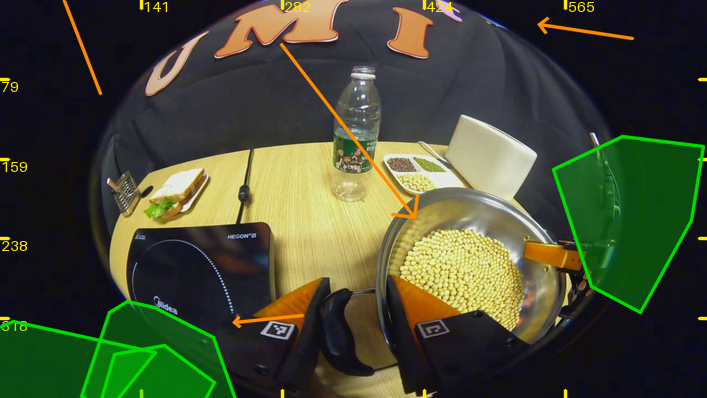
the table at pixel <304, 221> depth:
22.7 centimeters
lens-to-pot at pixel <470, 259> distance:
17.9 centimeters
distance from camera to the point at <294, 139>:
45.5 centimeters
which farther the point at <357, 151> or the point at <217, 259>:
The point at <357, 151>
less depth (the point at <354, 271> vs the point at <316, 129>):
The point at <354, 271>
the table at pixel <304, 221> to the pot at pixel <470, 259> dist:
22.6 centimeters
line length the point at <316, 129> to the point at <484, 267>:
51.4 centimeters
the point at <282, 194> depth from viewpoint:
26.1 centimeters
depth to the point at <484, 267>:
16.7 centimeters
